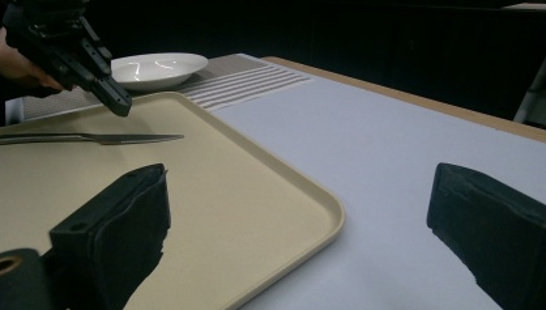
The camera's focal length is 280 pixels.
Q1. What depth would a depth sensor at the camera report for pixel [229, 263]? Use a full sentence.
A1. Pixel [229, 263] has a depth from the camera of 194 mm.

Q2. the camera and pixel [468, 251] more than 100 mm apart?
A2. no

Q3. From the camera's point of view, which is nearer: pixel [506, 208] or pixel [452, 56]? Use a full sentence.
A3. Looking at pixel [506, 208] and pixel [452, 56], the camera sits closer to pixel [506, 208].

Q4. What's the depth of pixel [289, 253] in this frame? Use a full sentence.
A4. The estimated depth of pixel [289, 253] from the camera is 201 mm.

Q5. When you look at this photo, can you tell me which of the two, pixel [528, 224] or pixel [400, 85], is positioned farther away from the camera that took it? Use a full sentence.
A5. As for pixel [528, 224] and pixel [400, 85], the farther away is pixel [400, 85].

